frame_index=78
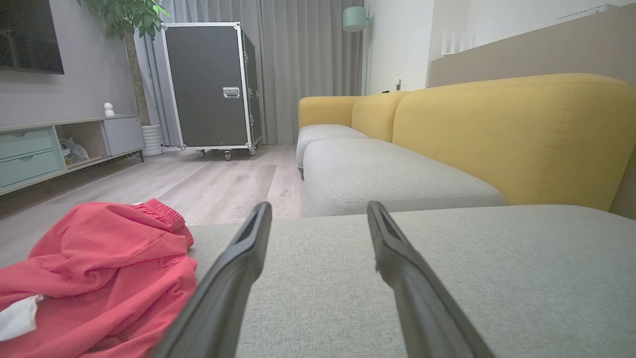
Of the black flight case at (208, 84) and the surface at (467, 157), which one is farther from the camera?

black flight case at (208, 84)

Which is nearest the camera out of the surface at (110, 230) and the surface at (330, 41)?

surface at (110, 230)

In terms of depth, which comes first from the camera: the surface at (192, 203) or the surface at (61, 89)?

surface at (192, 203)

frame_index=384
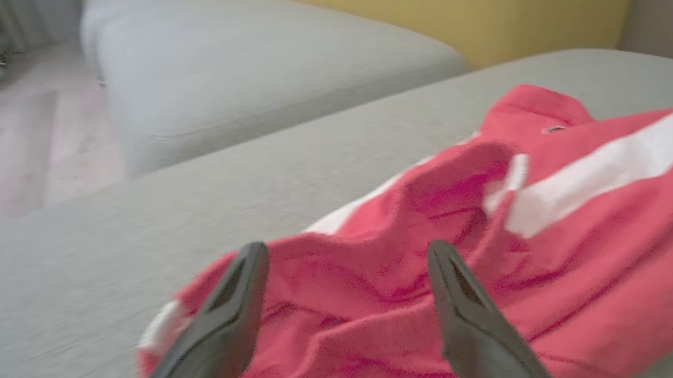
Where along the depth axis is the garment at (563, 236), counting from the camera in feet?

0.6

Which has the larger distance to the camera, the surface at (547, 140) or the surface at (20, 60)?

surface at (20, 60)

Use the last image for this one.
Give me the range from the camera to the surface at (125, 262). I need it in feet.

0.8

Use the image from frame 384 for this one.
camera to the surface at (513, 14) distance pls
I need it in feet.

2.2

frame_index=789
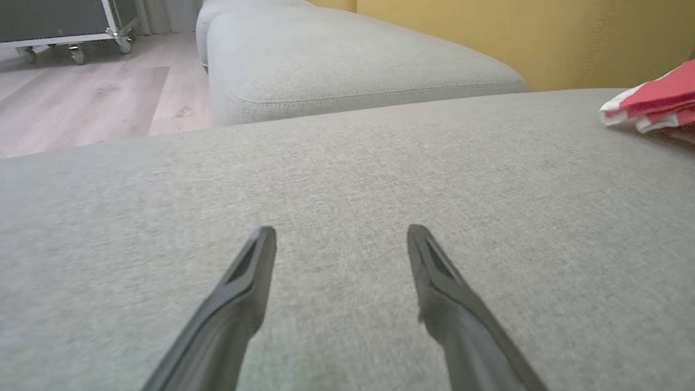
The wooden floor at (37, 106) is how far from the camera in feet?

4.6

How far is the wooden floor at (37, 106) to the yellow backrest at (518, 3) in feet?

6.0

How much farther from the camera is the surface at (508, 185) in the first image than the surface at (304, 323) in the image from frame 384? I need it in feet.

1.9

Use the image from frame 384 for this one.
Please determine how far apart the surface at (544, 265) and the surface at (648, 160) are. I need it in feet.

0.3

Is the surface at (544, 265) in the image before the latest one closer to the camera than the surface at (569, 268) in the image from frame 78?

yes

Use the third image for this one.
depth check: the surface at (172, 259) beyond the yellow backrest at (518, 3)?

no

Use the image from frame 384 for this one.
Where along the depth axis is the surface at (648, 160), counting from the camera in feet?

0.7

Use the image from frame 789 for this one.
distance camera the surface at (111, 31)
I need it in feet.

6.5

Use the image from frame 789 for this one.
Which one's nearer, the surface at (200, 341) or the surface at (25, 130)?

surface at (200, 341)

